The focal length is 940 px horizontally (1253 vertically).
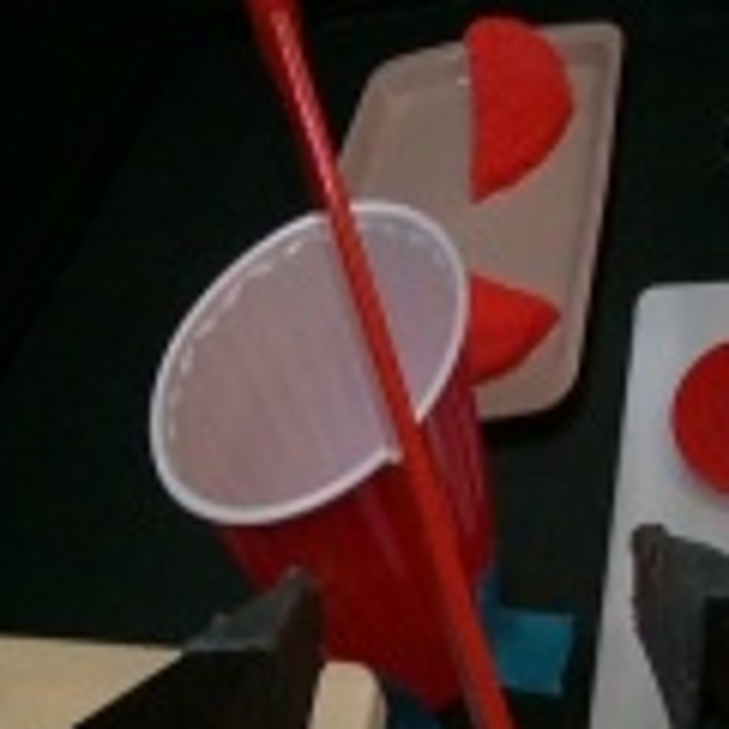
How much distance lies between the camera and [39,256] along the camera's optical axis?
0.575 metres

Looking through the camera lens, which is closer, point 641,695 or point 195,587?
point 641,695

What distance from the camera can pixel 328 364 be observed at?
340mm

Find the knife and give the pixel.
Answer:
(430, 527)

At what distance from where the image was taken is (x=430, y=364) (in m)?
0.315

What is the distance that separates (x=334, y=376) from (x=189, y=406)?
58mm

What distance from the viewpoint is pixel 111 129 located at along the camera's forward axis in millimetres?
638

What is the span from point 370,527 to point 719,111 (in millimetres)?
304

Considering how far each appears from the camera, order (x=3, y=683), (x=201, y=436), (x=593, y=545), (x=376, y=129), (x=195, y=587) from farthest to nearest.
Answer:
(x=376, y=129) > (x=195, y=587) > (x=593, y=545) > (x=201, y=436) > (x=3, y=683)

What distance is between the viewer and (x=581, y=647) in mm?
331

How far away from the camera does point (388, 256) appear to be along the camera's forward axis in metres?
0.321

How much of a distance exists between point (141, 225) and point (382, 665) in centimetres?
34.2

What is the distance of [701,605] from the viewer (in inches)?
4.50

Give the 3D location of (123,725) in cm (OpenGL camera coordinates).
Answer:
(-2.5, -2.8, -9.9)

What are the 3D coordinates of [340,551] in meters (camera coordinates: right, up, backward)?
(-0.007, -0.041, -0.273)

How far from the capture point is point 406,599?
28.9 centimetres

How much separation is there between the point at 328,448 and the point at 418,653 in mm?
69

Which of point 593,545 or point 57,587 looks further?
point 57,587
